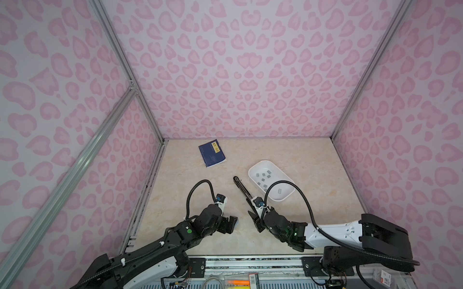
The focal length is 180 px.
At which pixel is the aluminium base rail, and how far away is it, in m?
(295, 263), 0.765 m
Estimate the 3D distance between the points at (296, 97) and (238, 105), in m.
0.340
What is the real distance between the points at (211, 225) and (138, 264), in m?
0.235
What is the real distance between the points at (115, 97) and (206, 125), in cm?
50.3
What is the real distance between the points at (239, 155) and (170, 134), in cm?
50.8
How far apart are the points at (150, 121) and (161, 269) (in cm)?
84.6
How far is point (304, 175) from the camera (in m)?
1.046
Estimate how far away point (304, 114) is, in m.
1.128
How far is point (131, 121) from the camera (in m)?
0.957
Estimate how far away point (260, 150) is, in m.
1.176
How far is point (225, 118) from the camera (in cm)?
115.0
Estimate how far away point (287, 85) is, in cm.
98.2
